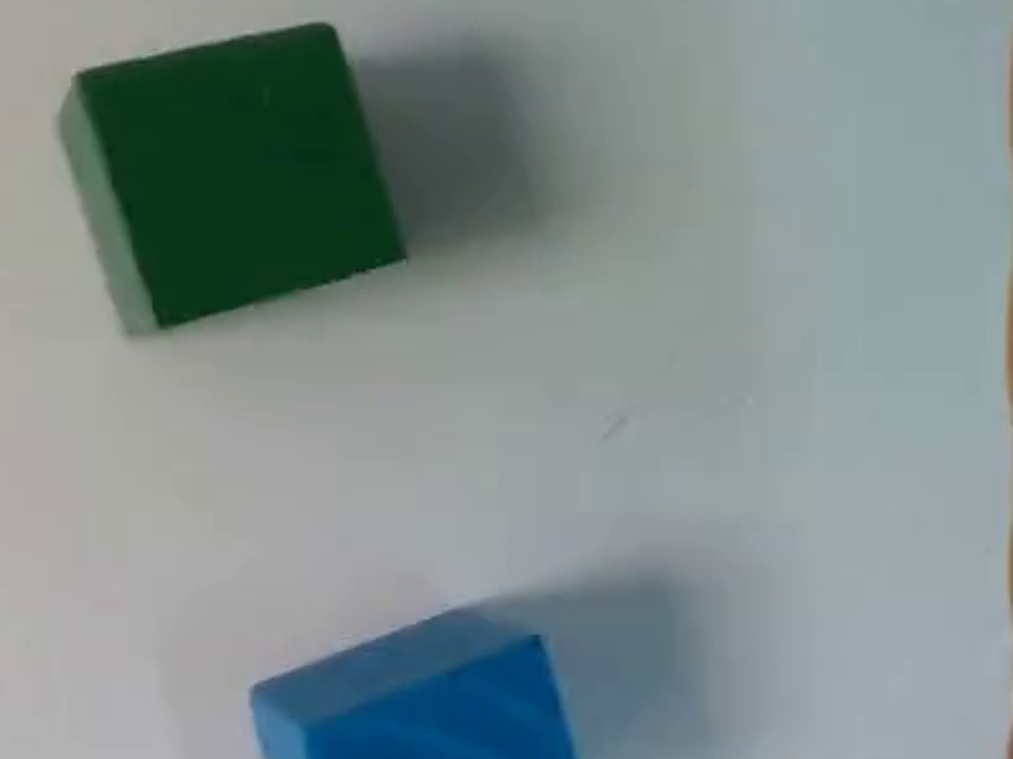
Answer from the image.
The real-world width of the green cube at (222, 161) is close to 59 millimeters.
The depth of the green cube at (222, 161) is 294 millimeters.
